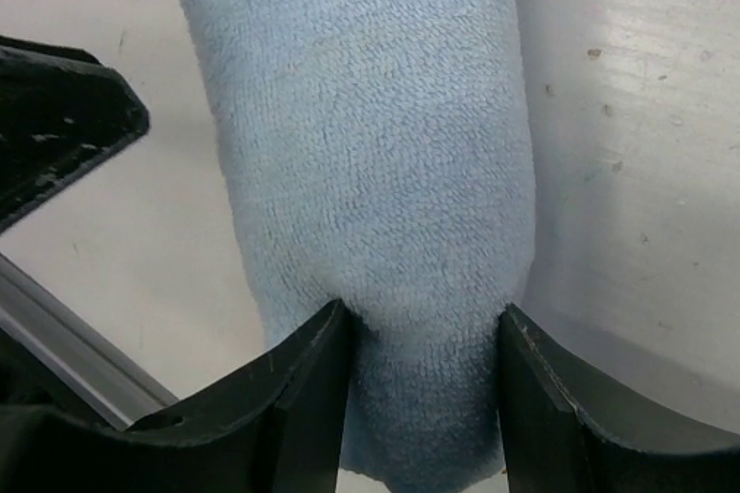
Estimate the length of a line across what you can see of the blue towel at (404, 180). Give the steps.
Real size ~ 7.3 cm
Edges: (230, 200), (532, 167)
Size in the image = sqrt((532 - 230)**2 + (200 - 167)**2) = 304 px
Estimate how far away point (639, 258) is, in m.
0.153
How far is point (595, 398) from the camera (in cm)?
8.5
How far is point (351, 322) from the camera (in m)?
0.138
